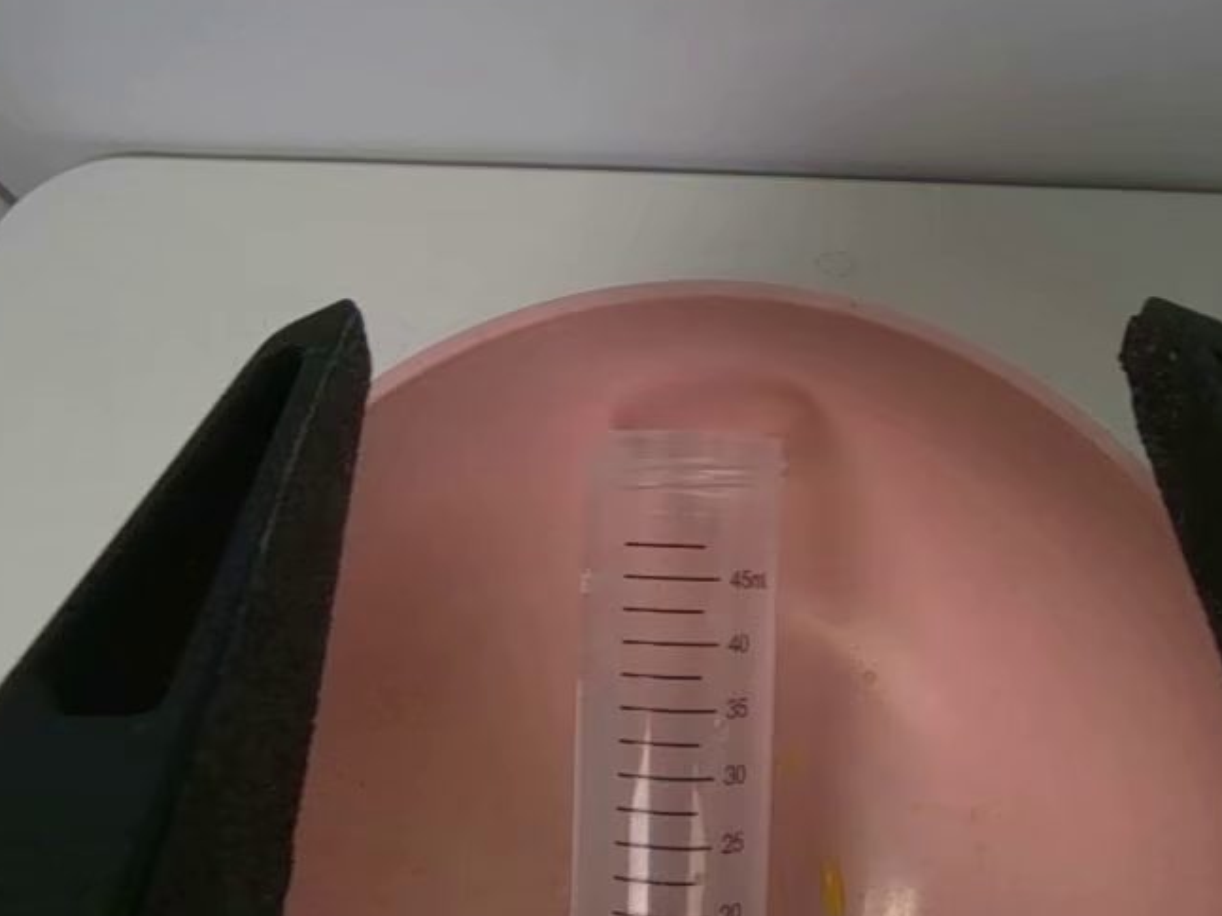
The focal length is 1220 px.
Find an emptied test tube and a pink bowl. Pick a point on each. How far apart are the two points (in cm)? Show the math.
Emptied test tube: at (671, 763), depth: about 17.4 cm
Pink bowl: at (971, 614), depth: about 19.3 cm
Offset in the image plane: about 5.1 cm
Depth offset = 19.3 - 17.4 = 1.9 cm
Distance = sqrt(offset in the image plane^2 + depth offset^2) = sqrt(5.1^2 + 1.9^2) = 5.4 cm
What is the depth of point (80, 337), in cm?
26.7
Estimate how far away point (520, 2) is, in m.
0.219
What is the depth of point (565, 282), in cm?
26.0
